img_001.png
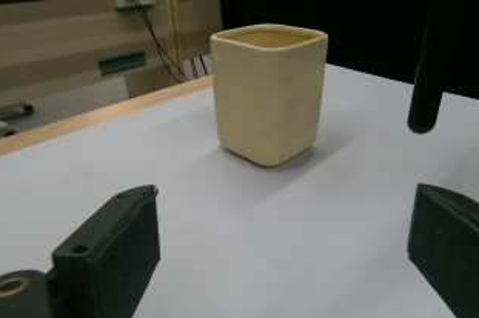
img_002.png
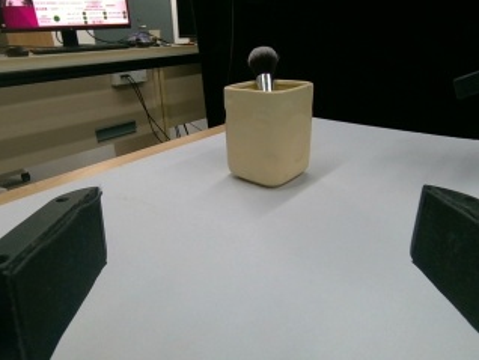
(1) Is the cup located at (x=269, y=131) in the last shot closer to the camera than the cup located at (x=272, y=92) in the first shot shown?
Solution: no
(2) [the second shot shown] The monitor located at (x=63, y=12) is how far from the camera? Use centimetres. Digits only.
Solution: 156.4
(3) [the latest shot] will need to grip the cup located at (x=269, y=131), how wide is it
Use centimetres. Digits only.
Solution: 9.5
